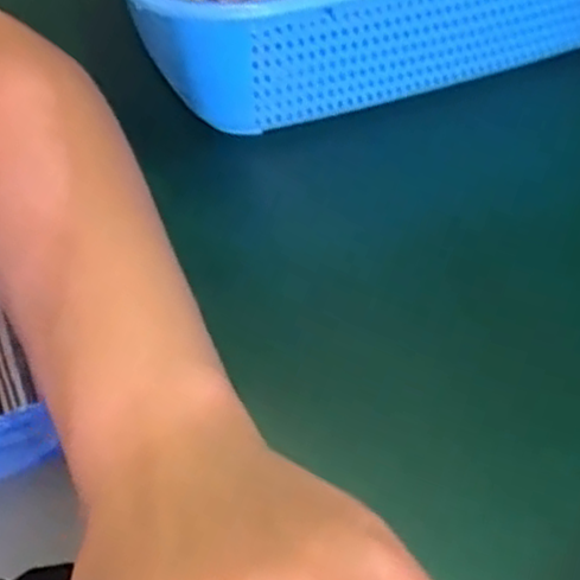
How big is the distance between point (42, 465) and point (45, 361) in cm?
81.2

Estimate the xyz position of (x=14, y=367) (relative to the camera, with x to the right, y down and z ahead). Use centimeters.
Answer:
(-34.8, 9.6, 108.7)

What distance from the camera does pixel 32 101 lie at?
28.8 cm

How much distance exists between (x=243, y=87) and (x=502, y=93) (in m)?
0.141

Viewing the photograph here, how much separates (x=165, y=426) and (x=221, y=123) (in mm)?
177

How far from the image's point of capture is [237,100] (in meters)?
0.353

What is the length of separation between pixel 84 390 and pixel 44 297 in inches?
1.32

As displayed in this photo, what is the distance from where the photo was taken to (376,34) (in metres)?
0.345

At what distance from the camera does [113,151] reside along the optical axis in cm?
29.6

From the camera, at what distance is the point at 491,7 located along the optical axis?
1.156 ft

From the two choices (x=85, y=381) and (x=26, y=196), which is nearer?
(x=85, y=381)

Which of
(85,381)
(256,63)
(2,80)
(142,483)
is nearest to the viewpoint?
(142,483)

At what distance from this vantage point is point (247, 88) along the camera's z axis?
1.140 feet

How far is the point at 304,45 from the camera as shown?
0.336 metres

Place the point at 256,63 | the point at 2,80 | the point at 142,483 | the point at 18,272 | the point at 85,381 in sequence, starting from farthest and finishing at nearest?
the point at 256,63
the point at 2,80
the point at 18,272
the point at 85,381
the point at 142,483

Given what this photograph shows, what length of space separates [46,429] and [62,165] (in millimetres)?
803

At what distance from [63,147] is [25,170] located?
1.6cm

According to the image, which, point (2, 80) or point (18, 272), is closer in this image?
point (18, 272)

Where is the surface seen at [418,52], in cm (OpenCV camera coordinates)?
(5.6, -10.3, 36.0)

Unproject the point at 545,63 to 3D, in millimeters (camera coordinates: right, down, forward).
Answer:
(126, -112, 408)

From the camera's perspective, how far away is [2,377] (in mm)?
1087

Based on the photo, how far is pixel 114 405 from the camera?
0.771ft

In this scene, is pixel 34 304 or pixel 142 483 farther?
pixel 34 304
